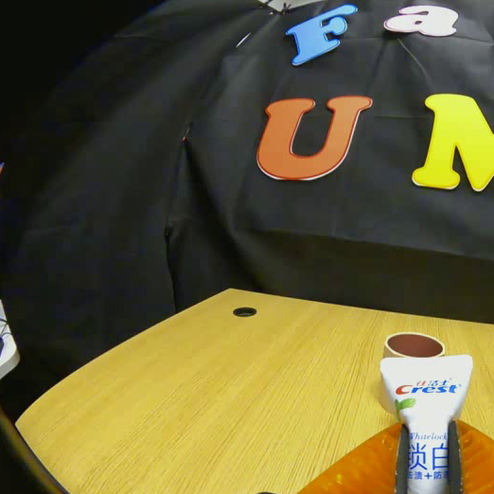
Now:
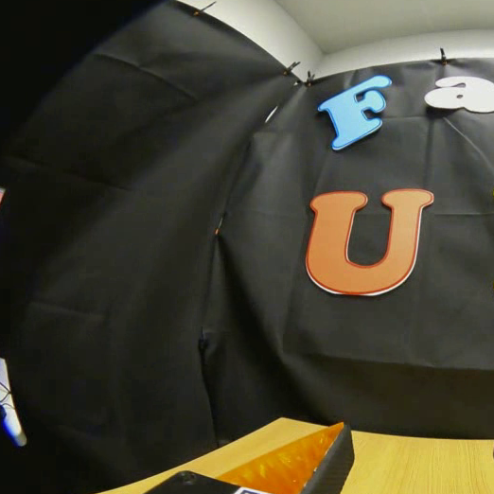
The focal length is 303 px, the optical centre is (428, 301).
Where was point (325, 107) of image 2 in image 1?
[292, 31]
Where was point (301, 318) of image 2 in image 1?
[249, 200]
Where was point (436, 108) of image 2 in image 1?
[392, 31]
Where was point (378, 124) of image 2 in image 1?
[336, 44]
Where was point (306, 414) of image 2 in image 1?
[249, 281]
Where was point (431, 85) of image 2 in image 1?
[395, 12]
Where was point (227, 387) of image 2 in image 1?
[190, 266]
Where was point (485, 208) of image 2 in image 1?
[415, 113]
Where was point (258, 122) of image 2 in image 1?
[230, 47]
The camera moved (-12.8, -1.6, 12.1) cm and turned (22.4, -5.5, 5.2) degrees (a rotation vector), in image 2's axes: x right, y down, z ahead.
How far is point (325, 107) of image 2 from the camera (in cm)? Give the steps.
In image 1: (292, 31)
Lens distortion: too large to triangulate
Depth by eye ~ 72.5 cm
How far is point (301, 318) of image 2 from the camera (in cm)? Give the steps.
In image 1: (249, 200)
Lens distortion: too large to triangulate
Depth by eye ~ 62.8 cm
